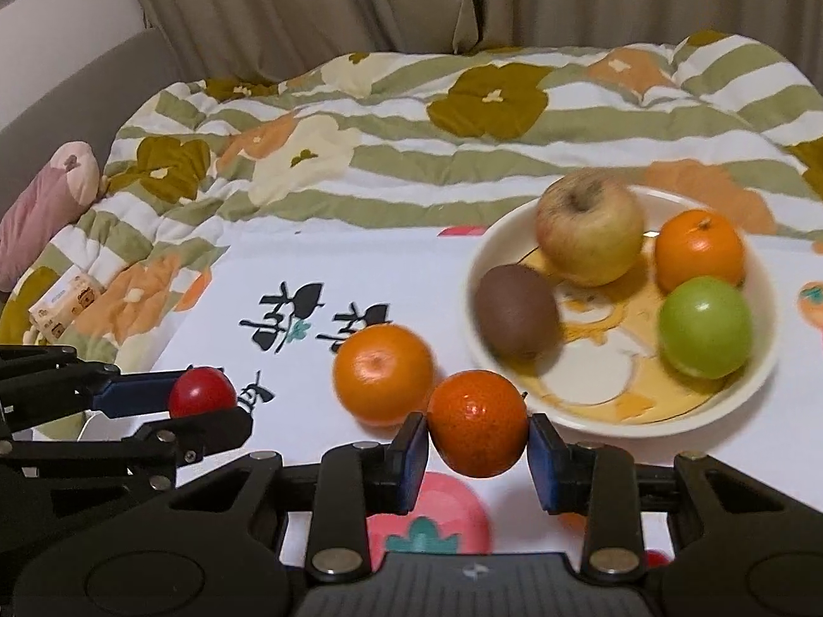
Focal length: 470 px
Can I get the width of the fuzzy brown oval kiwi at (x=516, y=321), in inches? Maybe 1.9 inches.
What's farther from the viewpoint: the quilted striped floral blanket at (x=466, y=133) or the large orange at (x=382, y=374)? The farther one is the quilted striped floral blanket.
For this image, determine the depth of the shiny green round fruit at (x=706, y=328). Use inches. Somewhere near 8.7 inches.
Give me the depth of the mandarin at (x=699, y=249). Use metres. 0.257 metres.
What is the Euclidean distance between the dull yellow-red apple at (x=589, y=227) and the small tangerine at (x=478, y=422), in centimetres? I'd say 16.9 centimetres.
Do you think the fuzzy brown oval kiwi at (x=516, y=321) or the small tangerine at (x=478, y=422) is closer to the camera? The small tangerine sits closer.
